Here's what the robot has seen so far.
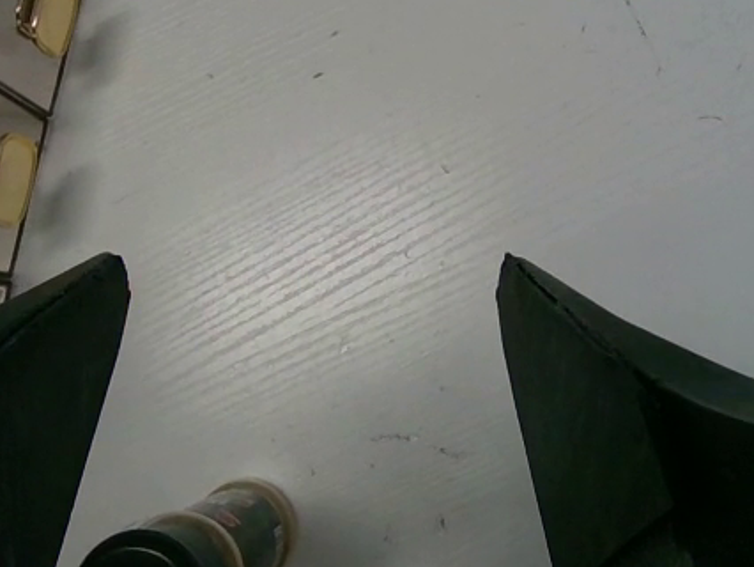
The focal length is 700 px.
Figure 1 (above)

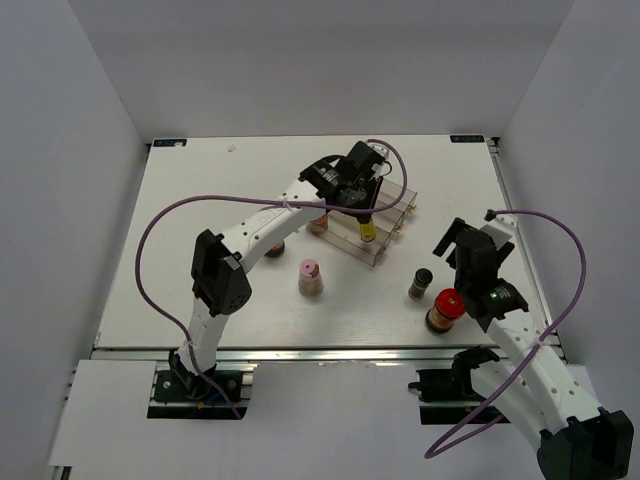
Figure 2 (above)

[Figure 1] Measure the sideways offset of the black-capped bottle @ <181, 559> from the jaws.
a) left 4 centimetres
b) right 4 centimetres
a
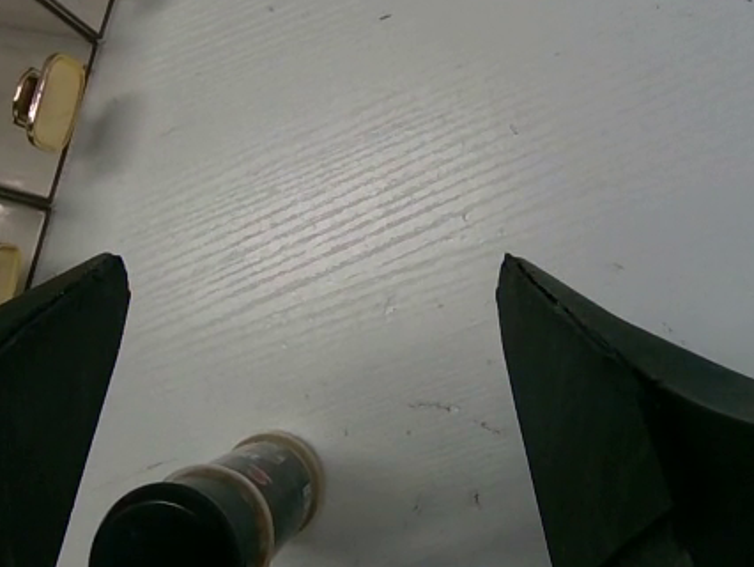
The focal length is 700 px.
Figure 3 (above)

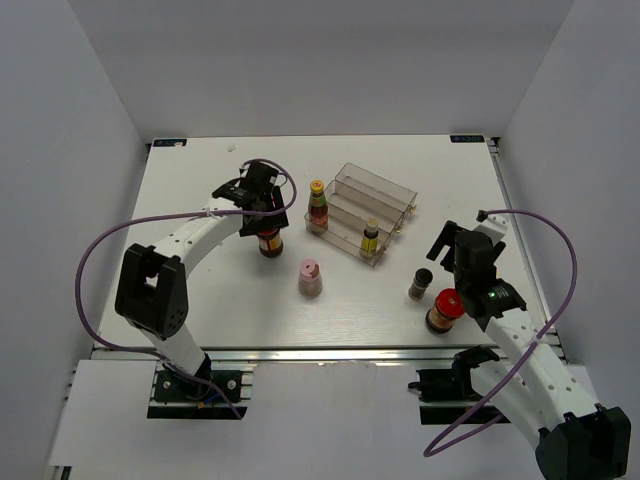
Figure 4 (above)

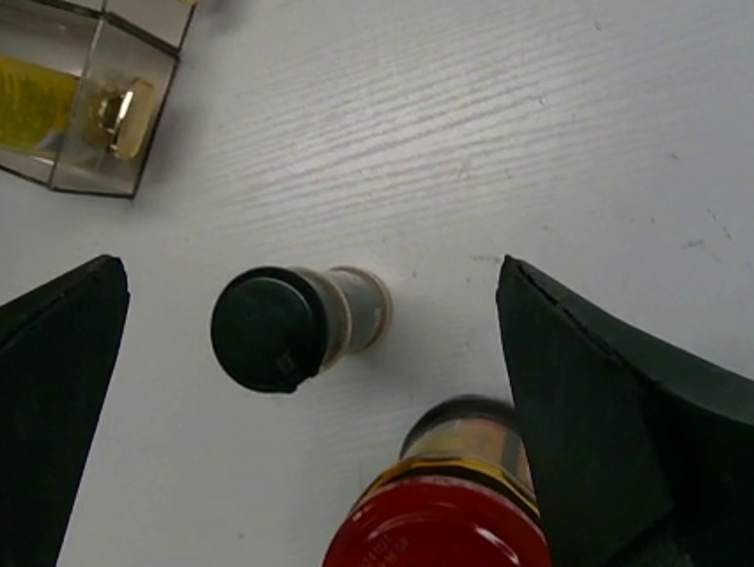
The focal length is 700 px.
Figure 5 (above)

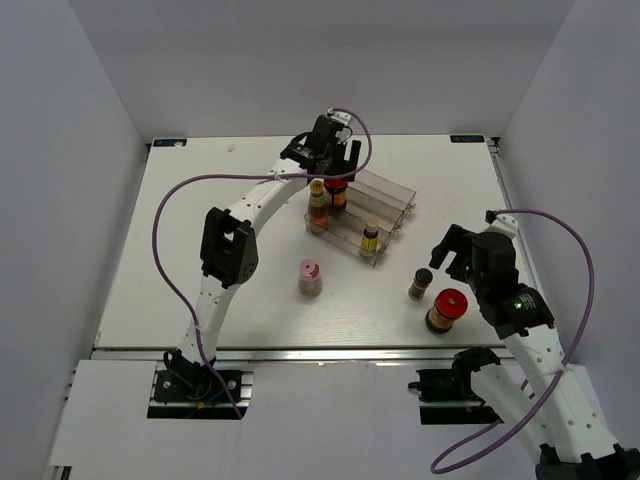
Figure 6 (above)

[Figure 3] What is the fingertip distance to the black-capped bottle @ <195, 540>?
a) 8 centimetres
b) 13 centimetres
a
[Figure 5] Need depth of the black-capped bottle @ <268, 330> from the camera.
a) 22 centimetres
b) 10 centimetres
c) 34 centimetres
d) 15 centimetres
a
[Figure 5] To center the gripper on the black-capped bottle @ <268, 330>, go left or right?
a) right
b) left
b
